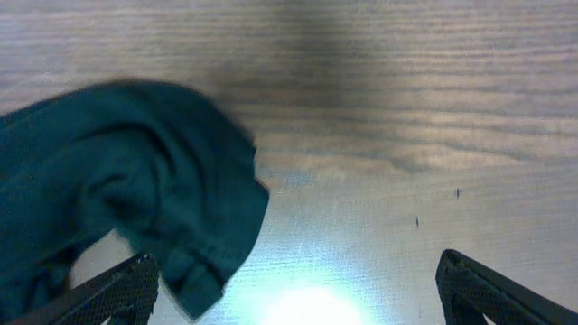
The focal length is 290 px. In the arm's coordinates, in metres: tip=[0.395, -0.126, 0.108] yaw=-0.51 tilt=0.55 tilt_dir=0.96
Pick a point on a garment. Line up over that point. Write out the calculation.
Garment: pixel (127, 157)
Where the gripper would land: (279, 225)
Gap right in the picture ≈ -0.094 m
Gap up in the picture ≈ 0.044 m
Picture right, in the arm's axes = (cos(yaw), sin(yaw)) = (cos(-0.51), sin(-0.51)) = (0.873, -0.488)
Picture up, in the arm's axes = (-sin(yaw), cos(yaw)) = (0.488, 0.873)
Move = gap right * picture right + gap up * picture up = -0.094 * (0.873, -0.488) + 0.044 * (0.488, 0.873) = (-0.061, 0.084) m
Goal = tip + move = (0.395, -0.126) + (-0.061, 0.084) = (0.334, -0.042) m
Distance to move = sqrt((-0.061)^2 + 0.084^2) = 0.104 m
Lined up before the move (within 0.02 m)? 0.104 >= 0.02, so no
